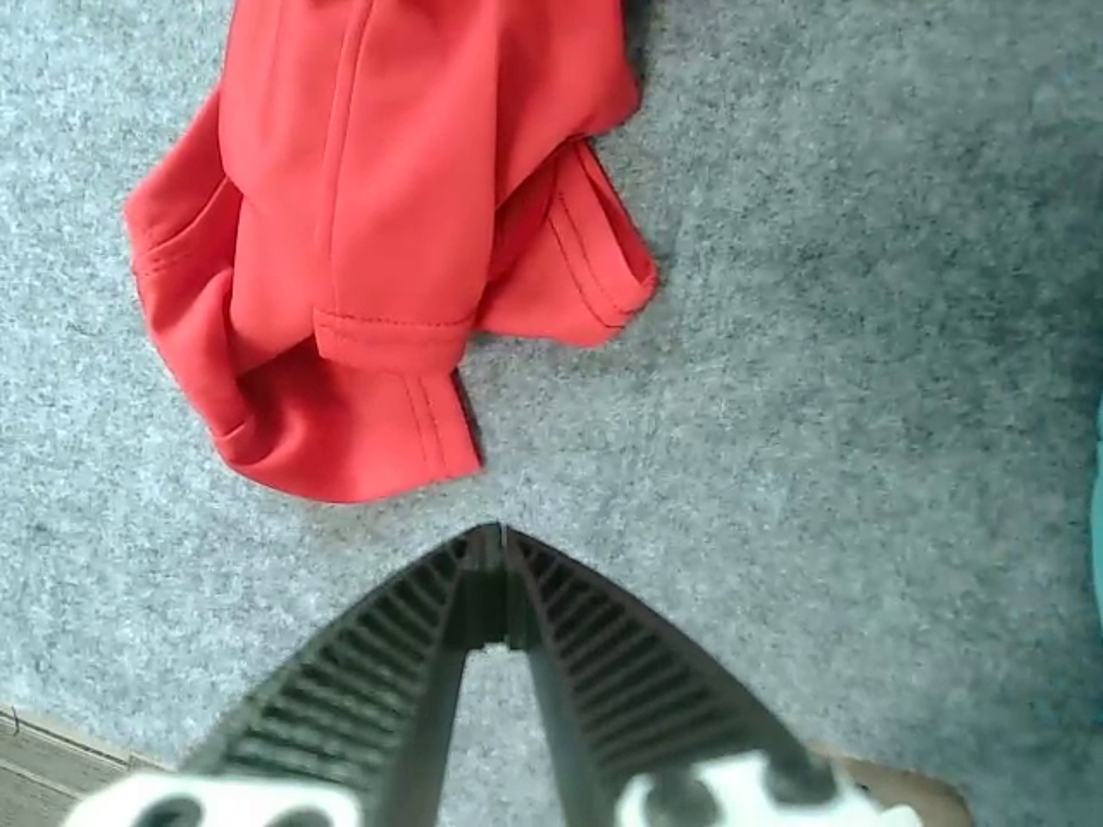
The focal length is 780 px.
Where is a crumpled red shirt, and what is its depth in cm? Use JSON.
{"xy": [398, 192], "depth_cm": 20.9}
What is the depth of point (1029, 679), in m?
0.237
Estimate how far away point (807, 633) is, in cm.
24.9
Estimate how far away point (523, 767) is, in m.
0.278
